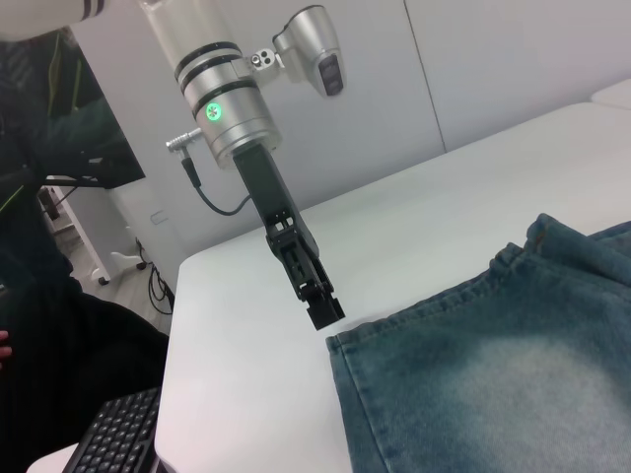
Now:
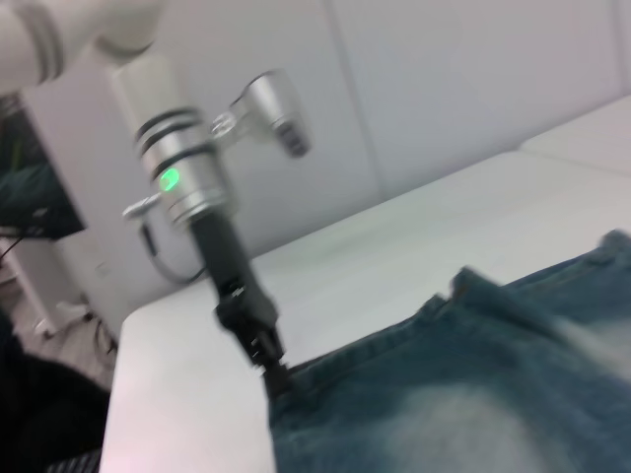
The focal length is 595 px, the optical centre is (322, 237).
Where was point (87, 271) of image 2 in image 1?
[141, 219]
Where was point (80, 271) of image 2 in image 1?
[135, 219]
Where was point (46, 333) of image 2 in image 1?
[102, 279]
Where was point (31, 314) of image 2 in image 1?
[87, 261]
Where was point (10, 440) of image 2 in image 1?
[71, 379]
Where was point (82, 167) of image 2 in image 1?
[140, 109]
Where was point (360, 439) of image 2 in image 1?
[430, 388]
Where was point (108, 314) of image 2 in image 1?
[162, 262]
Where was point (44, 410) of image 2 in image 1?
[103, 351]
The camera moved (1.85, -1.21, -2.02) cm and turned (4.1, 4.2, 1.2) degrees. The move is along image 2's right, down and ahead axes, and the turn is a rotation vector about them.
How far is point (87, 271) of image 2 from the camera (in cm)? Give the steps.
In image 1: (141, 219)
Lens distortion: small
Without the rotation = (141, 219) rotated by (-4.1, -4.2, -1.2) degrees = (92, 266)
Shift in x = 92 - 87 = 5 px, too small to triangulate
Depth by eye ≈ 159.7 cm
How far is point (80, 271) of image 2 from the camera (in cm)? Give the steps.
In image 1: (135, 219)
Lens distortion: small
Without the rotation = (135, 219) rotated by (-4.1, -4.2, -1.2) degrees = (86, 266)
Shift in x = 86 - 80 = 6 px, too small to triangulate
Depth by eye ≈ 162.1 cm
